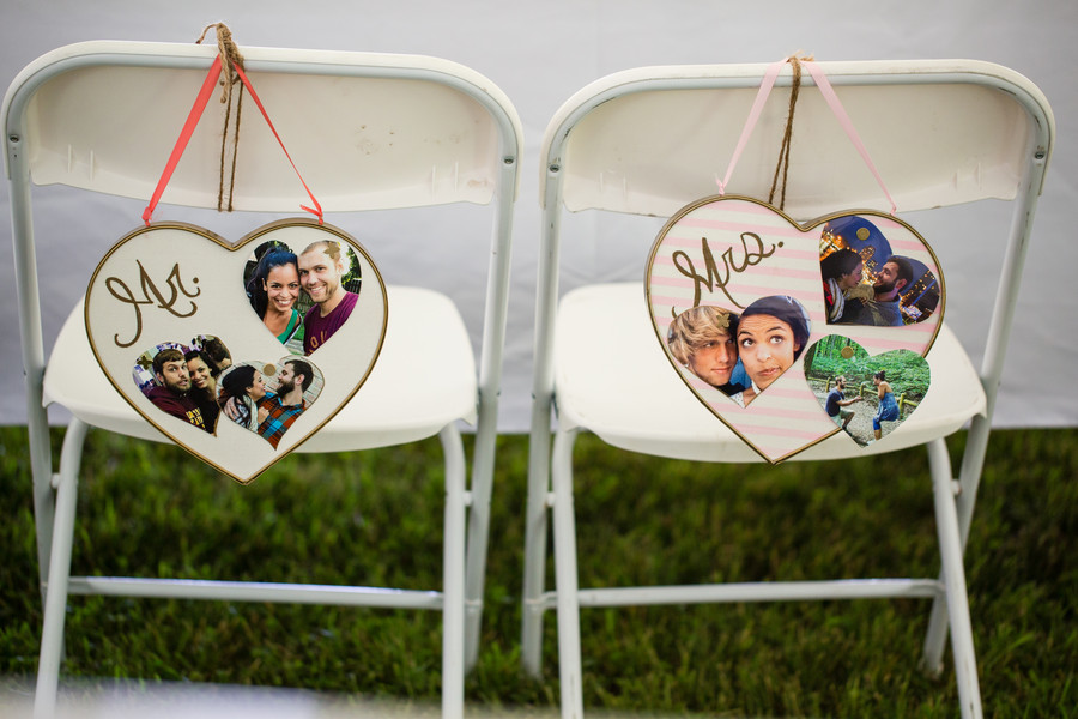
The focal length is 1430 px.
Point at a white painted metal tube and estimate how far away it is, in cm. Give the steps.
Position in the image: (490, 400)
Edges: (468, 666), (508, 138)
Apparent span = √((508 - 468)² + (666 - 138)²) = 530 px
Real span ≈ 51.9 cm
Depth = focal length · real span / apparent span = 1430 · 51.9 / 530 = 140.0 cm
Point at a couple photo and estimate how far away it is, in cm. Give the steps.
Position in the image: (740, 344)
Edges: (671, 354), (809, 333)
Apparent span = √((809 - 671)² + (354 - 333)²) = 140 px
Real span ≈ 12.0 cm
Depth = focal length · real span / apparent span = 1430 · 12.0 / 140 = 122.6 cm
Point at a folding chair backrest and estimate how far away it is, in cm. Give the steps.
Position in the image: (827, 171)
Edges: (543, 175), (1049, 143)
Apparent span = √((1049 - 543)² + (175 - 143)²) = 507 px
Real span ≈ 43.5 cm
Depth = focal length · real span / apparent span = 1430 · 43.5 / 507 = 122.7 cm
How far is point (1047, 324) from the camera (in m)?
1.670
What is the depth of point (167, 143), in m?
1.218
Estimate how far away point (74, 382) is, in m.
1.341
